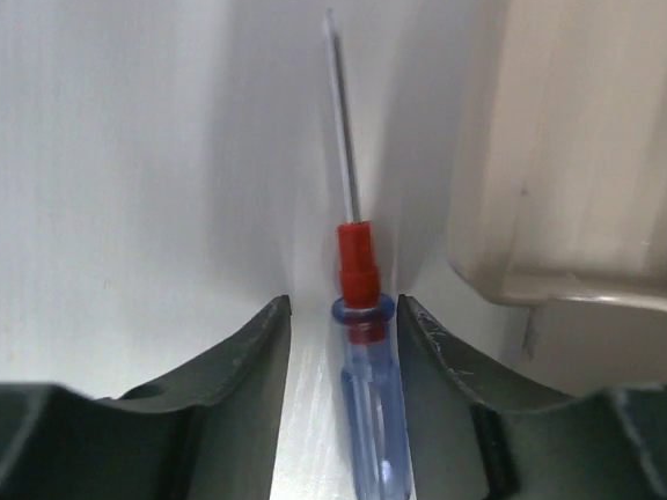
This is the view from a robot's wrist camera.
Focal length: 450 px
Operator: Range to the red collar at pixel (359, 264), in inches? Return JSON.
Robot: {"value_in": 5.5}
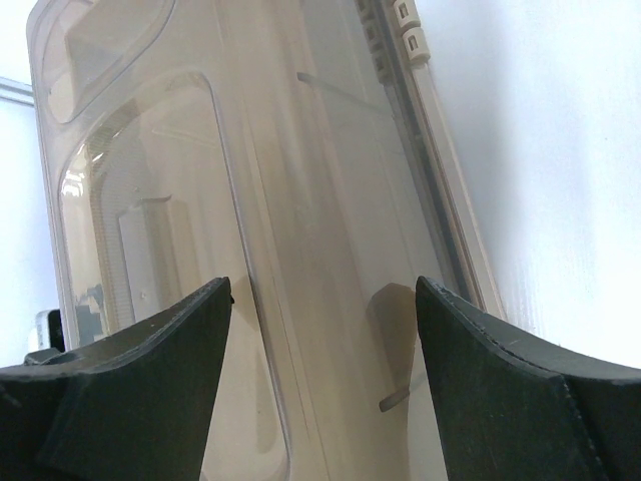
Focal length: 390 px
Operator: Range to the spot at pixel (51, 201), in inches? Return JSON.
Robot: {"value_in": 9.2}
